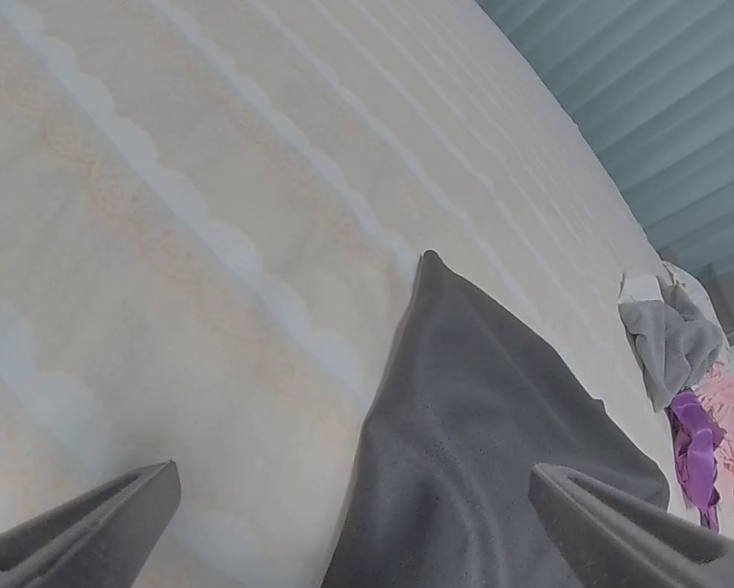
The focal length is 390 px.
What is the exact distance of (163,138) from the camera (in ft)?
0.442

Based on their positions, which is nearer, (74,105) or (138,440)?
(138,440)

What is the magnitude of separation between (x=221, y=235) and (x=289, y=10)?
0.695 feet

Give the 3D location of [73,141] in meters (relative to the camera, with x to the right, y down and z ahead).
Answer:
(-0.103, -0.054, 0.109)

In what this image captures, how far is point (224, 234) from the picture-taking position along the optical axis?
5.38 inches

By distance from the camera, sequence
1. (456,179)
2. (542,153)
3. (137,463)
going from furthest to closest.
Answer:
(542,153)
(456,179)
(137,463)

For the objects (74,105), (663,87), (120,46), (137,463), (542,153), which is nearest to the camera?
(137,463)

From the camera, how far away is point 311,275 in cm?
15.6

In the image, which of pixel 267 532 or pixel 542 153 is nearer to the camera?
pixel 267 532

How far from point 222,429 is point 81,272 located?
2.53 inches

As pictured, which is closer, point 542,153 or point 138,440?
point 138,440

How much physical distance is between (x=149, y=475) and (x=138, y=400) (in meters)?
0.028

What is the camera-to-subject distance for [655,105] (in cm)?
116.2

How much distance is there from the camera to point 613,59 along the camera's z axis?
3.735 feet

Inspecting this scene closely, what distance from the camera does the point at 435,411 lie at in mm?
150

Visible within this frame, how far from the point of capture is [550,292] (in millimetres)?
315

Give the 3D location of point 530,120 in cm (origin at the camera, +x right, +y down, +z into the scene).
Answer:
(27.2, -28.5, 57.8)

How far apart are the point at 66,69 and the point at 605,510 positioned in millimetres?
222

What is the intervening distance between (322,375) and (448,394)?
0.055 metres

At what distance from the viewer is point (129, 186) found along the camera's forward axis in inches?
4.66

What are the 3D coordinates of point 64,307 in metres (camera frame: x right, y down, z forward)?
(-0.086, 0.004, 0.092)

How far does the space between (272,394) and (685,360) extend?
1.783ft

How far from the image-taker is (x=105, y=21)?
135mm
